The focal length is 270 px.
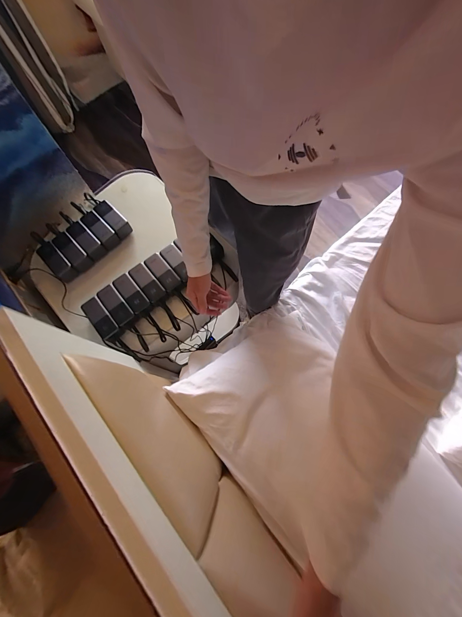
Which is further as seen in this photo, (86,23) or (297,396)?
(86,23)

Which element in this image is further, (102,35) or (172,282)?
(102,35)

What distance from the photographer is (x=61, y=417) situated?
12.08 inches

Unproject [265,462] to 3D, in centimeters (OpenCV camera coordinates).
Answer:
(7.3, 32.1, 55.9)

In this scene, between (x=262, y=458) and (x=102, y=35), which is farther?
(x=102, y=35)

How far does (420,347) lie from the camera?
0.229 meters

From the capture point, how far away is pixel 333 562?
0.917ft

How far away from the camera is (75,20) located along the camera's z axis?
135.8 centimetres

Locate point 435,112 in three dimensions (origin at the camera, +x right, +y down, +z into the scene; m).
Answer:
(0.116, -0.111, 0.152)

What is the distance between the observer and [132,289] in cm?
74.8

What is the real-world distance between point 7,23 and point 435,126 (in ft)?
5.949

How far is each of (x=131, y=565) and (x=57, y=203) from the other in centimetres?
95.6

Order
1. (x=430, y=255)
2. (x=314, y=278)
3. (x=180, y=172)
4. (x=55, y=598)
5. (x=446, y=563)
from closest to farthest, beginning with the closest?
(x=430, y=255) < (x=180, y=172) < (x=446, y=563) < (x=55, y=598) < (x=314, y=278)

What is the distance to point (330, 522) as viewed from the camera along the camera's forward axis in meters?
0.292

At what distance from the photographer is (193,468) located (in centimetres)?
48.6

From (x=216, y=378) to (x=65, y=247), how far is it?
59.8 cm

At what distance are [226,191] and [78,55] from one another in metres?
1.625

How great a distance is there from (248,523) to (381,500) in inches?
13.67

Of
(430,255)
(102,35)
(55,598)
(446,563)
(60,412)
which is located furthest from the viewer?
(102,35)

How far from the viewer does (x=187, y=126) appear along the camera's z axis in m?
0.366

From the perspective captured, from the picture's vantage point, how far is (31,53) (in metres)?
1.234

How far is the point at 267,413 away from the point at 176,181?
1.686ft

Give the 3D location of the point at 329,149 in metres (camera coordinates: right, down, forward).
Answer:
(0.081, -0.131, 0.220)
